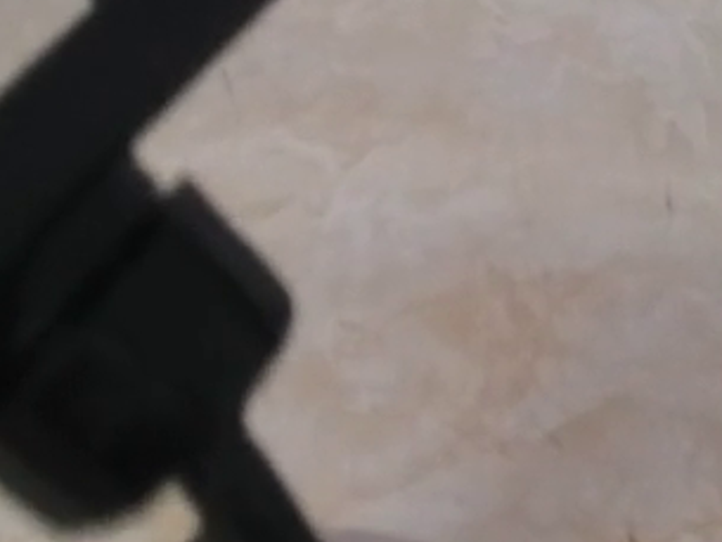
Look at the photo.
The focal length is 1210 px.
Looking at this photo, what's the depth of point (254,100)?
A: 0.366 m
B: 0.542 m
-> A
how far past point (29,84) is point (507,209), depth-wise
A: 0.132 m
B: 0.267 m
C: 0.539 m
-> B
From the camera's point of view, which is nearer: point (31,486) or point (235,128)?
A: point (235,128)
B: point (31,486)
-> B
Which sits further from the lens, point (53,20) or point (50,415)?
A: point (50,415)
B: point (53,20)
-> B
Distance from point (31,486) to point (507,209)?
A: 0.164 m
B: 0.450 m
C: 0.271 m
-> C
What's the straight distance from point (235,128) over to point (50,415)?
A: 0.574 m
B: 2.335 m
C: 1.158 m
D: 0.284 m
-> D
